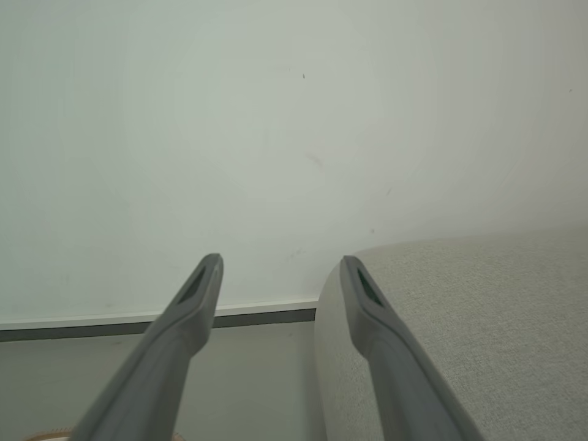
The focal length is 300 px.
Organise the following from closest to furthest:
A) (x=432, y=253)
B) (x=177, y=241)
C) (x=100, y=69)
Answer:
1. (x=432, y=253)
2. (x=100, y=69)
3. (x=177, y=241)

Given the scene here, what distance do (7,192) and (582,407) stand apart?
922mm

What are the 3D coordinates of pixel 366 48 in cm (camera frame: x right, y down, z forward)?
(13.2, -31.3, 54.3)

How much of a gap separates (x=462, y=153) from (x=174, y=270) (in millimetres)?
695

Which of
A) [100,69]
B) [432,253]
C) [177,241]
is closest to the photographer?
[432,253]

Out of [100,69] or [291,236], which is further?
[291,236]

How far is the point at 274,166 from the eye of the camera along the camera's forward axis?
621mm

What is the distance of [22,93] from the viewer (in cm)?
52.5

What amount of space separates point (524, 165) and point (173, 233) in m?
0.791

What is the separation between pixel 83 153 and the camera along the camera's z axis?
57.8cm

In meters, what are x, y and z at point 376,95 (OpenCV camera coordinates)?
(0.158, -0.240, 0.579)

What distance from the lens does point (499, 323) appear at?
0.283 m

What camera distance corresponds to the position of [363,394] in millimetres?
279

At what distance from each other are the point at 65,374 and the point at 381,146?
0.870m

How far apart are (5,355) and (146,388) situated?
0.997m

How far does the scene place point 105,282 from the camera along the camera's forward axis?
2.305ft

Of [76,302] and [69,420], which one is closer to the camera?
[69,420]

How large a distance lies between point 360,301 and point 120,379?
0.062 m

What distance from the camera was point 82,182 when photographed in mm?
601

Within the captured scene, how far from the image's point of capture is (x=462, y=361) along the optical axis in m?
0.258

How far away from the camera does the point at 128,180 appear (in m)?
0.607

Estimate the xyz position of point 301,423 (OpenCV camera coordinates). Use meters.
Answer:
(0.012, 0.370, 0.541)
